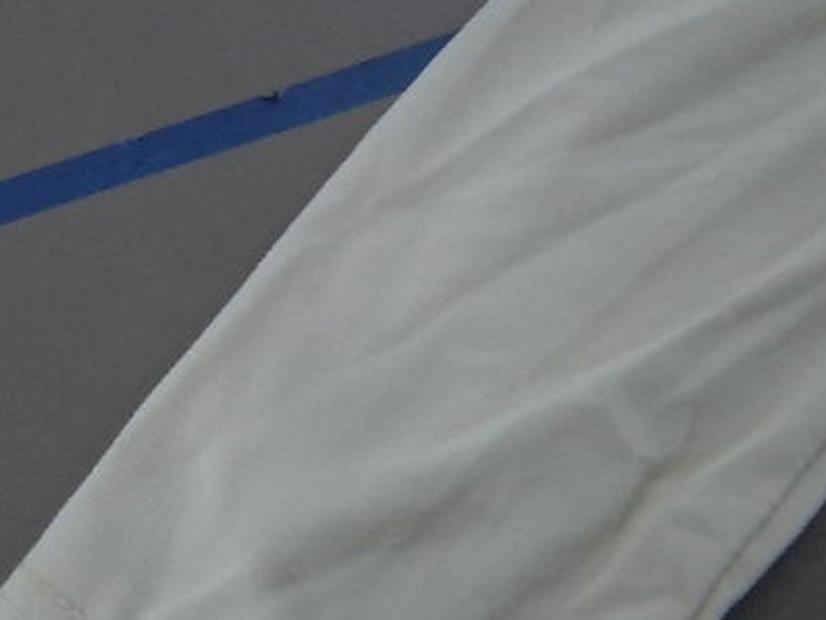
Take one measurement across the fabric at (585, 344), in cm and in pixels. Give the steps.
Real size ≈ 11.1 cm
Opposite edges: (356, 152), (802, 527)
Size in the image = √((802 - 356)² + (527 - 152)²) = 583 px
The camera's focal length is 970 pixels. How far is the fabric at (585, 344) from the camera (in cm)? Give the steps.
Distance from the camera = focal length · real size / size in the image = 970 · 11.1 / 583 = 18.5 cm
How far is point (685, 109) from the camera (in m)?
0.20
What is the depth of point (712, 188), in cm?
19.6
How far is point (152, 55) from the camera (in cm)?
21.6
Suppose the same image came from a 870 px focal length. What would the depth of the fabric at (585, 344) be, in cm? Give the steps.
Distance from the camera = focal length · real size / size in the image = 870 · 11.1 / 583 = 16.6 cm
